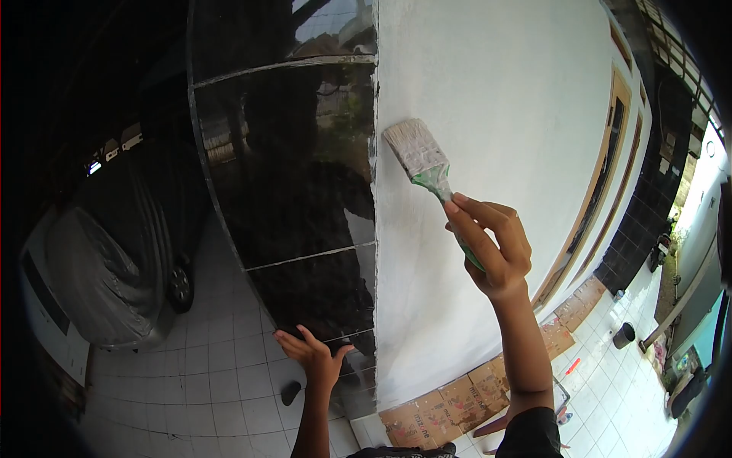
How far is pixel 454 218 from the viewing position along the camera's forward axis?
8.51 inches

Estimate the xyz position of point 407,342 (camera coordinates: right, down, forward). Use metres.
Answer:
(0.084, 0.311, 0.623)

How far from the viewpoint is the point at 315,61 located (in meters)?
0.182

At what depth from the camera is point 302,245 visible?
0.306m

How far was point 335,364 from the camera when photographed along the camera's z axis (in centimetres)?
45.4

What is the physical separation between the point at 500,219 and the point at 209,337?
2.451m

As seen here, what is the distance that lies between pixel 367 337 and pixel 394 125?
0.452 m

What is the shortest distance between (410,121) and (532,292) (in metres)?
1.000

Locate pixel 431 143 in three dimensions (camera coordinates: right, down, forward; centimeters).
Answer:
(5.8, -9.9, 24.0)

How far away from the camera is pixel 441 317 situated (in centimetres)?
59.8

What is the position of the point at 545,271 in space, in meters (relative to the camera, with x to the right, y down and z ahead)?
(0.715, 0.162, 0.813)

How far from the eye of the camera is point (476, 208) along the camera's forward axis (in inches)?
8.31

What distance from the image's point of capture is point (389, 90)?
0.229 m

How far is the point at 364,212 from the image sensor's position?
0.314 metres

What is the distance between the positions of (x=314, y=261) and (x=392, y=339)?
0.361 meters

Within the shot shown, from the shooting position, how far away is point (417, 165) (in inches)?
9.33

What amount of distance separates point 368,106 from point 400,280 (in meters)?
0.306

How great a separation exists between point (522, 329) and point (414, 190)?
0.827 feet
